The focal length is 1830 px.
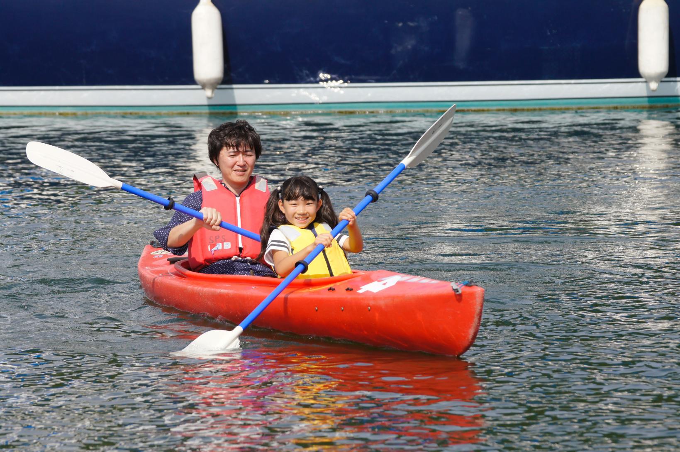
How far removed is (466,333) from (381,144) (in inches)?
583

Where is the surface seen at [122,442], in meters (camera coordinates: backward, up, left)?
(-5.99, -0.71, 0.71)

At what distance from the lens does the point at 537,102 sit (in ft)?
95.6

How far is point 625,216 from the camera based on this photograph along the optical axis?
13055mm

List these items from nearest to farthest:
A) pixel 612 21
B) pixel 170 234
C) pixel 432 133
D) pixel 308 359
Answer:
1. pixel 308 359
2. pixel 170 234
3. pixel 432 133
4. pixel 612 21

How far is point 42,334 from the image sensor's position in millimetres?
8539

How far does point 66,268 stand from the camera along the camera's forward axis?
11094 mm

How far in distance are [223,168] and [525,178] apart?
24.8 feet

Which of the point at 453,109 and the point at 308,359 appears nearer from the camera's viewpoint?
the point at 308,359

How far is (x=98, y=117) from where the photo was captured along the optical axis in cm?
2989

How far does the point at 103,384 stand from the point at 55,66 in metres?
23.8

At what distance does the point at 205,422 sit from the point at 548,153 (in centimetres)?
1381

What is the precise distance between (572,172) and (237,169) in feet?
27.2

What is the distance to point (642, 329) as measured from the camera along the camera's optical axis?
7.98 m

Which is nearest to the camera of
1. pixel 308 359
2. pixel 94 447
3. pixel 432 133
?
pixel 94 447

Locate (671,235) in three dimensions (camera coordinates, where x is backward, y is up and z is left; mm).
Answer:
(-11695, -61, -2116)

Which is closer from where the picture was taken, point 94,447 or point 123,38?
point 94,447

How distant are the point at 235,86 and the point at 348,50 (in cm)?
200

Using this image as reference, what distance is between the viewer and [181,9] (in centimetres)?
2958

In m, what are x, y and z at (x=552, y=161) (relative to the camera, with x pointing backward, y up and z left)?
(-18.64, 0.65, -2.17)

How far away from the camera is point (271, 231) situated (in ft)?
29.5

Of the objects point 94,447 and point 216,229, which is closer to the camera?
point 94,447

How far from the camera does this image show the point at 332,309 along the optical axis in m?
8.05
